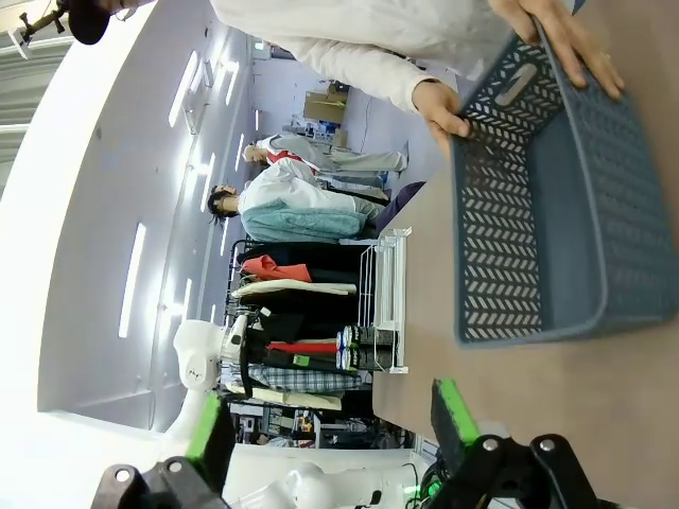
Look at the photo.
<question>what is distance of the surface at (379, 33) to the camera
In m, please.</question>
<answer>around 0.567 metres</answer>
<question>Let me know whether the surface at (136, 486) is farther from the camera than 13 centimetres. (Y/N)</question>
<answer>N</answer>
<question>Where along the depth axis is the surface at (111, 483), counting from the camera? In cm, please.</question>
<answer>around 7.8 centimetres</answer>
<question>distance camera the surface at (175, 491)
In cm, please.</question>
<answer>around 7.9 centimetres</answer>
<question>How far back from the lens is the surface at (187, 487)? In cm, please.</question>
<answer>around 7.9 centimetres</answer>
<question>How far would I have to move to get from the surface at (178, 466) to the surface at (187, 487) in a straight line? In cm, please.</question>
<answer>around 0.9 centimetres</answer>
